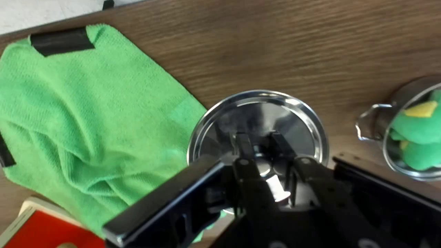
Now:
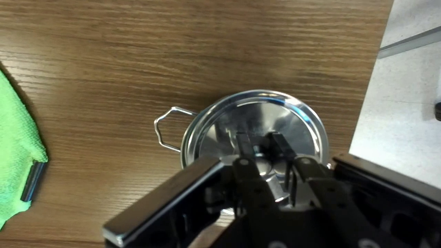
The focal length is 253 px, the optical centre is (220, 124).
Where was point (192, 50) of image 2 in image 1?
[368, 57]
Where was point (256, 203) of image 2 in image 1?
on the gripper
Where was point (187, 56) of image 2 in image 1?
[363, 63]
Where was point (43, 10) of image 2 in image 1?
[239, 58]
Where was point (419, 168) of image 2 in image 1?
out of view
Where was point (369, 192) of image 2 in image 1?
on the gripper
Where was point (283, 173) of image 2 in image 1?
moved
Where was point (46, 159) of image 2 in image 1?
hidden
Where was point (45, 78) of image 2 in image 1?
hidden
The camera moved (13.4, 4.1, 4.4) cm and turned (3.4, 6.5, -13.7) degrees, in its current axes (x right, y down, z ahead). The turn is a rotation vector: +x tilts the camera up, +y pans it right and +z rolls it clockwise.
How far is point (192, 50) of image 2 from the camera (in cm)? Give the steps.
Match in image 1: (368, 57)
Lens distortion: small
Corrected for the turn = (368, 57) rotated by (-3.4, -6.5, 13.7) degrees = (340, 107)
Disparity in x = 340 − 192 = 148 px
Pixels from centre = 340 − 220 = 120 px
Depth = (focal length × move right − pixels from centre × move ahead) / disparity = (253 × 13.4 − 120 × 4.4) / 148 = (3390.2 − 528) / 148 = 2862.2 / 148 = 19.3 cm
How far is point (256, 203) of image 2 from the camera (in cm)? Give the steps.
Match in image 1: it moves with the camera, so can't triangulate
Depth ≈ 8.9 cm
